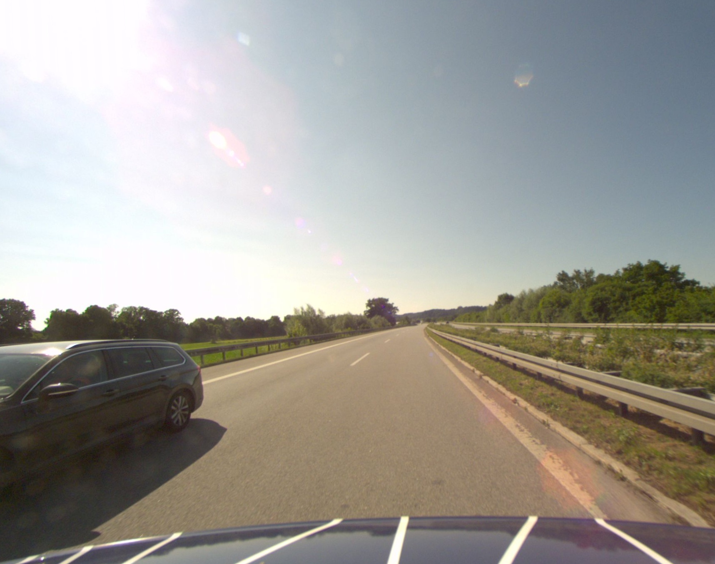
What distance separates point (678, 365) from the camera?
15.7 ft

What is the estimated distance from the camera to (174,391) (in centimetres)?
583

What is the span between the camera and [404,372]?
41.2ft

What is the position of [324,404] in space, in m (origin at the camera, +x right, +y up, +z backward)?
(-0.65, -2.62, -7.98)

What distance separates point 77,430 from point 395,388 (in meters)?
6.70

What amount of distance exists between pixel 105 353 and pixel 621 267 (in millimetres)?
82302

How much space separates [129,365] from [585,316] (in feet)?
136

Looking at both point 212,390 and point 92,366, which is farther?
point 212,390

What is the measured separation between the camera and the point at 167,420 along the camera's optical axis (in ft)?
18.3

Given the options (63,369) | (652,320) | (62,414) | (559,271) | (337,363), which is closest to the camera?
(62,414)

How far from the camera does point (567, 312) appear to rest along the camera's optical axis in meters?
40.1

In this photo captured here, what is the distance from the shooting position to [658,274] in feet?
194

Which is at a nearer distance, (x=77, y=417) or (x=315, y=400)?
(x=77, y=417)

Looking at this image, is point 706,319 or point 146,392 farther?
point 706,319

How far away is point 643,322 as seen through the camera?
88.6 feet

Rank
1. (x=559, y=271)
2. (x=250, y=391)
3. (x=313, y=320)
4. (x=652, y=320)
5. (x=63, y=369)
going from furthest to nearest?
(x=559, y=271)
(x=313, y=320)
(x=652, y=320)
(x=250, y=391)
(x=63, y=369)

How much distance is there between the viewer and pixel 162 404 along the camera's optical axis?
5.49 metres

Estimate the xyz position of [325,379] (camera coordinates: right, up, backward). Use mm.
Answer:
(-916, -3046, -11640)

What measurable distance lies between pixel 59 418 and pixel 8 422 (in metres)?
0.40

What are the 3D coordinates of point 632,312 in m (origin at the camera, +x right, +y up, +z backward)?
(23.62, -2.56, -29.53)

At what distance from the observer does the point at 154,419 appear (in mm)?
5327

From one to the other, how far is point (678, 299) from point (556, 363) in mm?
27876

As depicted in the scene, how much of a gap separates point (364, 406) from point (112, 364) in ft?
13.8
